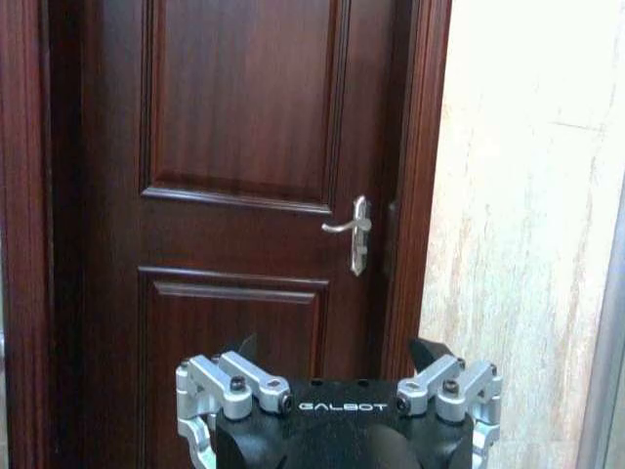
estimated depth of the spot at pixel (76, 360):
68.0 centimetres.
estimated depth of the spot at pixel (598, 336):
77.4 centimetres.
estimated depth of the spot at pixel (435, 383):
13.3 centimetres.
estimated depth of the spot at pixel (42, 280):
58.5 centimetres.
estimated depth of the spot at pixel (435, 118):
65.2 centimetres.
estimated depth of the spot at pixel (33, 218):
57.1 centimetres.
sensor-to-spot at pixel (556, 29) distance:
69.0 centimetres.
